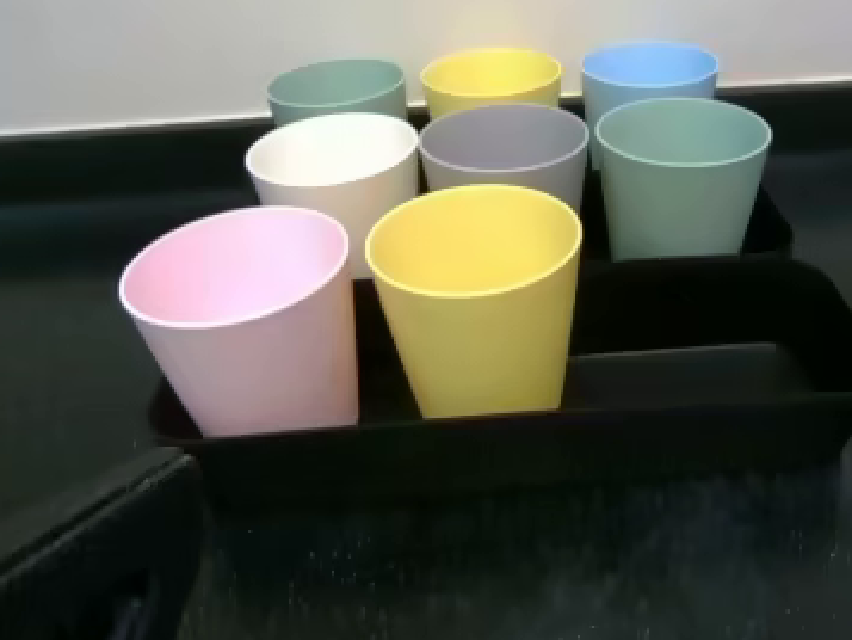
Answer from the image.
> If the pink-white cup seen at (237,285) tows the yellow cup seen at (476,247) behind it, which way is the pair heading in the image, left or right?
left
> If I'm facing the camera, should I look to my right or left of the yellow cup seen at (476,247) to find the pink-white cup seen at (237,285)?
right
